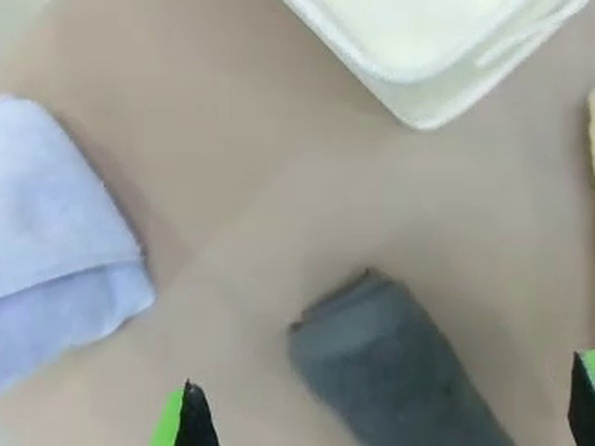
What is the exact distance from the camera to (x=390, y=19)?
1.348ft

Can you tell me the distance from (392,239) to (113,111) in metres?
0.220

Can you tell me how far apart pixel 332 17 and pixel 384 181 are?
0.370 ft

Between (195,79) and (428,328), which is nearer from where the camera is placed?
(428,328)

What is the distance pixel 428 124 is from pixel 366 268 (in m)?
0.101

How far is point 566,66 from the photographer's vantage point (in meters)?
0.388

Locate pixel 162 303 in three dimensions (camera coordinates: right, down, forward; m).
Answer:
(-0.097, 0.058, 0.466)

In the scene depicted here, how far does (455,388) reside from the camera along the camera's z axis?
1.209 feet

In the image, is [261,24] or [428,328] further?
[261,24]

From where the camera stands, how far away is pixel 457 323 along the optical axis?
416 millimetres

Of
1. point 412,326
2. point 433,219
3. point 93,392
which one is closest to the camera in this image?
point 412,326

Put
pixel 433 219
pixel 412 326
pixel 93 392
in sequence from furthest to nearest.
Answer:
1. pixel 93 392
2. pixel 433 219
3. pixel 412 326

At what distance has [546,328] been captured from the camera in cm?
40.2

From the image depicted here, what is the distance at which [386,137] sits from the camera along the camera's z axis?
1.376ft

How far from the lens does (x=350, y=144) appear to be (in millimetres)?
425

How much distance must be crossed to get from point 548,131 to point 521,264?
0.086 meters

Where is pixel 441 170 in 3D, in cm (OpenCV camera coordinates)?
(9.1, -3.3, 41.2)

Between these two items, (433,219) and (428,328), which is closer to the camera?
(428,328)

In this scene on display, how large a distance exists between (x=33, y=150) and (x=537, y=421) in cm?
38.5

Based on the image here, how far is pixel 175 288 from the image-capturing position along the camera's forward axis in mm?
462

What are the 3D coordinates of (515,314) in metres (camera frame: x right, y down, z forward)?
(0.140, 0.059, 0.407)

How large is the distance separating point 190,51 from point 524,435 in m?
0.350

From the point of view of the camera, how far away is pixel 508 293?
40.7 centimetres
